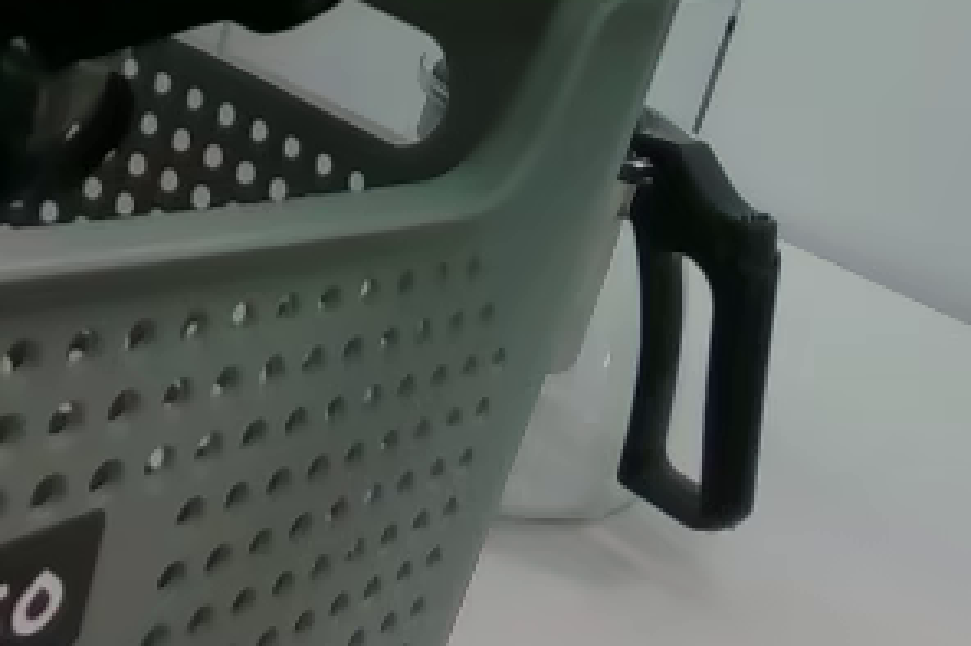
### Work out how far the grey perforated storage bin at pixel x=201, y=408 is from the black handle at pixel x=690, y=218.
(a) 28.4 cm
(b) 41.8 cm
(a)

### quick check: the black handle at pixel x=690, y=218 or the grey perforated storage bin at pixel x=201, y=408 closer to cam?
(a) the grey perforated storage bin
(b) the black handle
(a)

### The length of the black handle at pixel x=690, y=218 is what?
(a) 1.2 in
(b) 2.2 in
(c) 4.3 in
(c)

